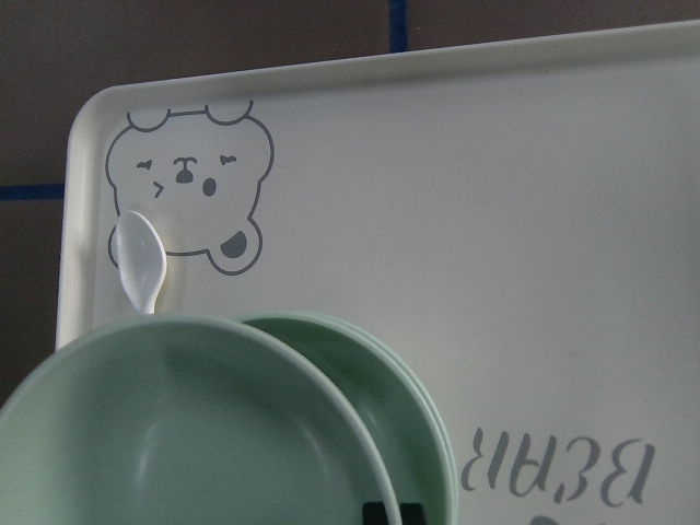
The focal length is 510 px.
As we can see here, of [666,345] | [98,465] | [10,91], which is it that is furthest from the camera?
[10,91]

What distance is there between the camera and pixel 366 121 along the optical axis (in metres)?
0.27

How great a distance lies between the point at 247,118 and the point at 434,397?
18.1 cm

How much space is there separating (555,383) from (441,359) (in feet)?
0.17

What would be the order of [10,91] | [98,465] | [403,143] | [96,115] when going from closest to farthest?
[98,465] < [403,143] < [96,115] < [10,91]

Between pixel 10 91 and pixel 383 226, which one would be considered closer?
pixel 383 226

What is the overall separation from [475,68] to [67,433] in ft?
0.78

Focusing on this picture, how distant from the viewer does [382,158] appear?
0.26 m

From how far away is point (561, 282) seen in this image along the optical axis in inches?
9.20

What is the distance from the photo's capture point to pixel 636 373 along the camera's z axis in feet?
0.73

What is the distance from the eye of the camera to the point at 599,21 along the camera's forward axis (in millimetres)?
238

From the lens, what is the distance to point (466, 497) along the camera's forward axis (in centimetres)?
23.8

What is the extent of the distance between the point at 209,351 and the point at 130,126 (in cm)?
19.1

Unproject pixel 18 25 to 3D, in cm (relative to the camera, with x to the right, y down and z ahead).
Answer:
(-22.7, -16.0, 34.3)

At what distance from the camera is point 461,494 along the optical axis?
9.41 inches

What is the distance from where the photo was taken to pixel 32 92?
334 millimetres

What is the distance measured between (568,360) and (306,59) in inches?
8.08

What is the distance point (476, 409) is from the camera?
0.24 m

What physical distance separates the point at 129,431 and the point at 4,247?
219 mm

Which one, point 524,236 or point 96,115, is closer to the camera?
point 524,236

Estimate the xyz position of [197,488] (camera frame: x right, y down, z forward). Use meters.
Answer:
(-0.056, 0.083, 0.184)

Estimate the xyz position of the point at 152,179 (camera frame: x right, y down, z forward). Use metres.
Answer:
(-0.118, -0.048, 0.300)

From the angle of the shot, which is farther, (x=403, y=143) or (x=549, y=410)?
(x=403, y=143)
